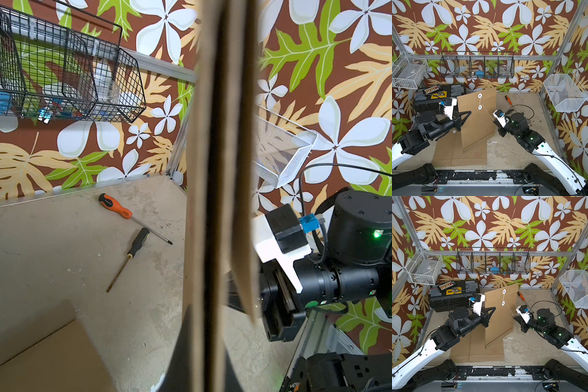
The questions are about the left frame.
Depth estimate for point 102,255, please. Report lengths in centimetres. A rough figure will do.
56 cm
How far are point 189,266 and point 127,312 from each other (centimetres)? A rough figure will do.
48 cm
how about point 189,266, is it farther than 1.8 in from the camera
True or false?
true
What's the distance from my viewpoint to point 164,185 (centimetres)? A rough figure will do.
89 cm
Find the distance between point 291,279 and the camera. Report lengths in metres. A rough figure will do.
0.22 m
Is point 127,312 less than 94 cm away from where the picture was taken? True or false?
true
